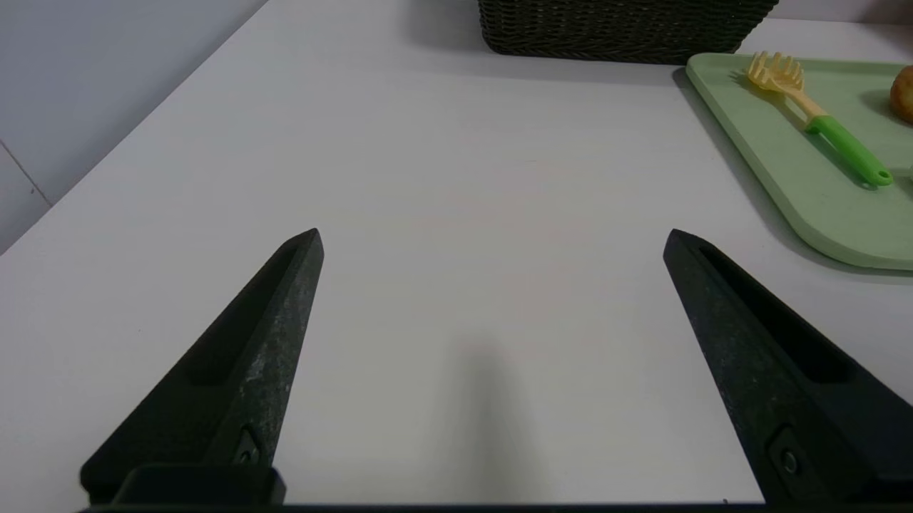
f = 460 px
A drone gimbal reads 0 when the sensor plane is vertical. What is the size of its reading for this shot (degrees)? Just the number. 46
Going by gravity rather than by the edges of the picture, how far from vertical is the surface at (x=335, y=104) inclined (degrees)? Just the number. 90
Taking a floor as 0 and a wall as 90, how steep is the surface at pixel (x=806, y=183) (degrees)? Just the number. 0
